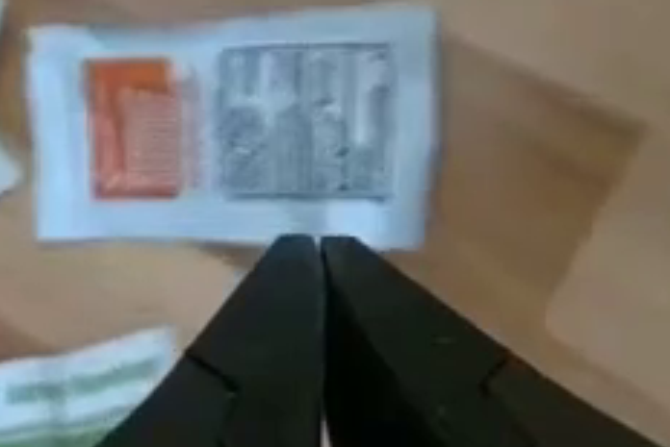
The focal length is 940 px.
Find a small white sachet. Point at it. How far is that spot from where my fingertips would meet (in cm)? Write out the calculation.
Where the fingertips would meet: at (331, 268), depth ≈ 10.9 cm
Small white sachet: at (238, 128), depth ≈ 13.3 cm
Ahead = object depth - fingertip depth = 13.3 - 10.9 = 2.4 cm
Right of the fingertips ≈ -1.1 cm
Down from the fingertips ≈ -1.6 cm
Distance = sqrt(ahead^2 + right^2 + down^2) = sqrt(2.4^2 + (-1.1)^2 + (-1.6)^2) = 3.1 cm
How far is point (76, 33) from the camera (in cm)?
14.4
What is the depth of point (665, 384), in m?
0.116
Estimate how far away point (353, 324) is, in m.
0.082
